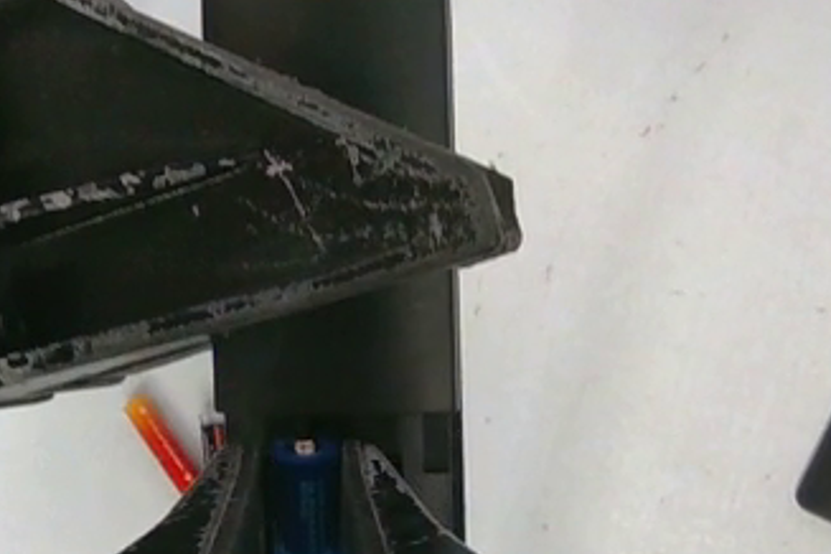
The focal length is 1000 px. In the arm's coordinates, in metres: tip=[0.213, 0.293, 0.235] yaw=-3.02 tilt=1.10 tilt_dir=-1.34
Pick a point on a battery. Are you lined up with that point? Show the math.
Battery: at (303, 473)
Where the gripper would land if it went straight down: (298, 468)
Offset right in the picture ~ 0.002 m
Offset up in the picture ~ -0.001 m
Picture right, in the arm's axes = (cos(yaw), sin(yaw)) = (cos(-3.02), sin(-3.02)) = (-0.993, -0.121)
Picture up, in the arm's axes = (-sin(yaw), cos(yaw)) = (0.121, -0.993)
Move = offset right * picture right + offset up * picture up = 0.002 * (-0.993, -0.121) + (-0.001) * (0.121, -0.993) = (-0.002, 0.001) m
Target = tip + move = (0.213, 0.293) + (-0.002, 0.001) = (0.211, 0.294) m
Length of the move = sqrt((-0.002)**2 + 0.001**2) = 0.002 m
Lined up (within 0.02 m)? 0.002 < 0.02, so yes
